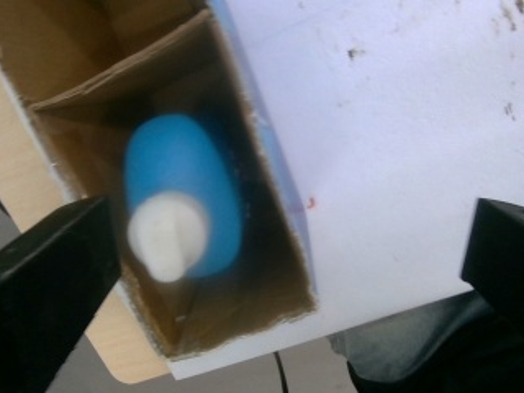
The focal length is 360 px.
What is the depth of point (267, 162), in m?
0.166
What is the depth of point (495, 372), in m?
0.411
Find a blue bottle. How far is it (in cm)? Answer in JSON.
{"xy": [182, 192], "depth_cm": 15.9}
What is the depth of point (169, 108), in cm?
31.8
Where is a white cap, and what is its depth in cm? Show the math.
Location: (171, 223)
Opposite edges: (140, 204), (197, 261)
Size in pixels = sqrt((197 - 140)**2 + (261 - 204)**2) = 81 px
True size ~ 3.2 cm
Depth = focal length * true size / size in pixels = 360 * 3.2 / 81 = 14.2 cm
